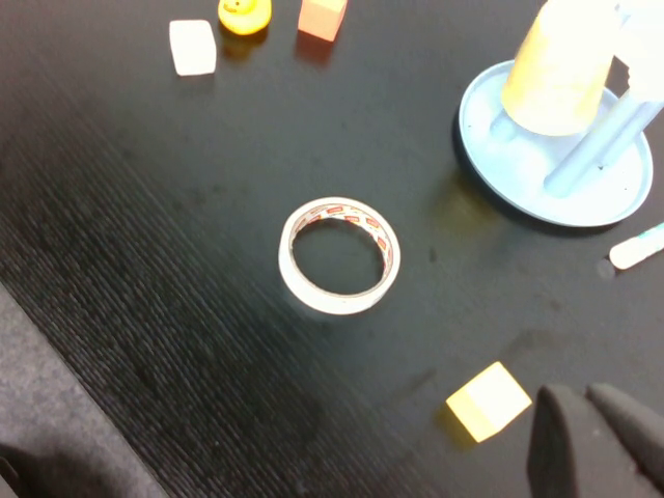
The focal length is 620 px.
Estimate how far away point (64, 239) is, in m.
0.451
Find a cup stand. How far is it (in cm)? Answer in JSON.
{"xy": [540, 198], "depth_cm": 56.6}
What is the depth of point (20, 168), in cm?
47.0
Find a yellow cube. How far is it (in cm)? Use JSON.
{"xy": [487, 399], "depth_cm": 42.3}
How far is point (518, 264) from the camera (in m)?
0.527
